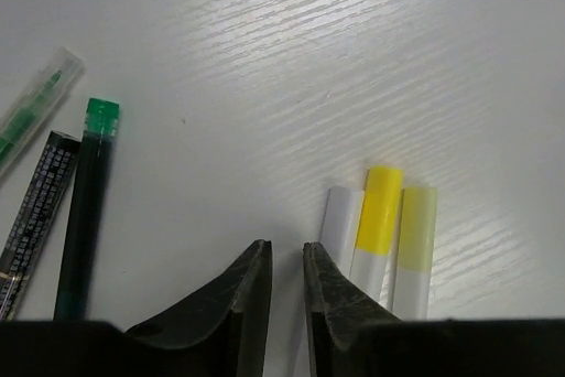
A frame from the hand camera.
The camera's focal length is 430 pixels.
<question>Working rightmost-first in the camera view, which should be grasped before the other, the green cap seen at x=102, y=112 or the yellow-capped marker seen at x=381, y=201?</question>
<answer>The yellow-capped marker.</answer>
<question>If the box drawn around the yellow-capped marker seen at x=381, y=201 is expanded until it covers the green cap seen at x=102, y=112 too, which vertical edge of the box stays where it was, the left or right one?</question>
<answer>Right.</answer>
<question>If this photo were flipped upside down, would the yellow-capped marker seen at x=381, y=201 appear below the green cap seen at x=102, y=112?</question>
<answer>No.</answer>
